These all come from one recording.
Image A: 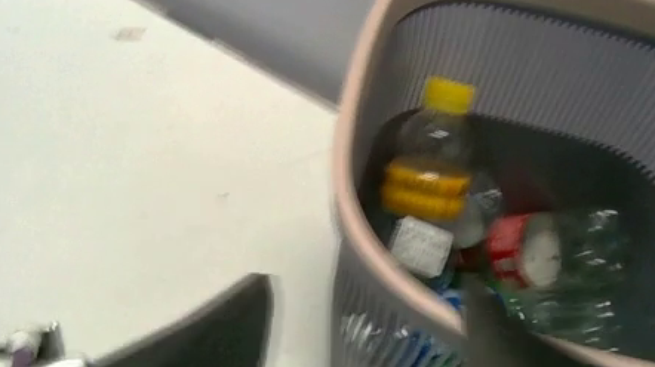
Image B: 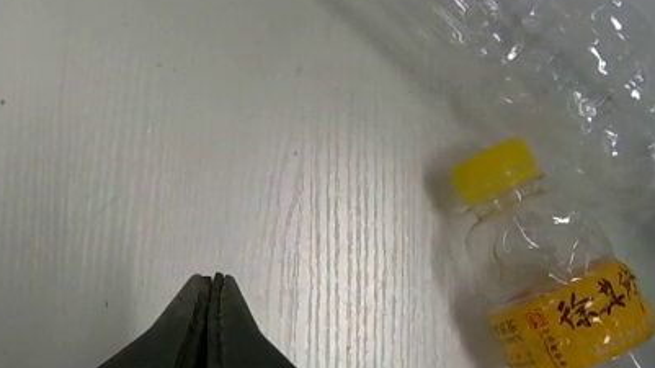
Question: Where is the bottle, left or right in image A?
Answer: Right

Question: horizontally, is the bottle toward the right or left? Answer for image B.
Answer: Right

